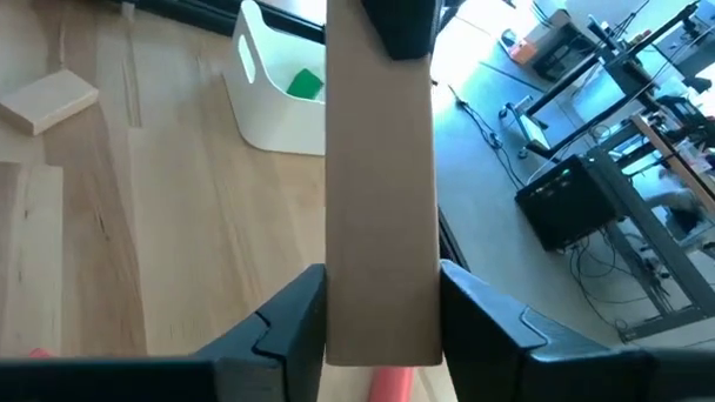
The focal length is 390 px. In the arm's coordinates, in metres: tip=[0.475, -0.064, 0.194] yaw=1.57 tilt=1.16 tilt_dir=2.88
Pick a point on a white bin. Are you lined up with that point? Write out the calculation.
White bin: at (280, 118)
Spot straight below the gripper: (384, 277)
Gap right in the picture ≈ -0.003 m
Gap up in the picture ≈ 0.250 m
Picture right, in the arm's axes = (cos(yaw), sin(yaw)) = (cos(1.57), sin(1.57)) = (0.001, 1.000)
Picture up, in the arm's axes = (-sin(yaw), cos(yaw)) = (-1.000, 0.001)
Move = gap right * picture right + gap up * picture up = -0.003 * (0.001, 1.000) + 0.250 * (-1.000, 0.001) = (-0.250, -0.003) m
Target = tip + move = (0.475, -0.064) + (-0.250, -0.003) = (0.225, -0.067) m
Length of the move = sqrt((-0.250)^2 + (-0.003)^2) = 0.250 m
Lined up (within 0.02 m)? 0.250 >= 0.02, so no
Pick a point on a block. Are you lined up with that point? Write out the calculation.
Block: at (60, 94)
Spot straight below the gripper: (384, 277)
Gap right in the picture ≈ -0.167 m
Gap up in the picture ≈ 0.205 m
Picture right, in the arm's axes = (cos(yaw), sin(yaw)) = (cos(1.57), sin(1.57)) = (0.001, 1.000)
Picture up, in the arm's axes = (-sin(yaw), cos(yaw)) = (-1.000, 0.001)
Move = gap right * picture right + gap up * picture up = -0.167 * (0.001, 1.000) + 0.205 * (-1.000, 0.001) = (-0.205, -0.167) m
Target = tip + move = (0.475, -0.064) + (-0.205, -0.167) = (0.270, -0.231) m
Length of the move = sqrt((-0.205)^2 + (-0.167)^2) = 0.264 m
Lined up (within 0.02 m)? 0.264 >= 0.02, so no
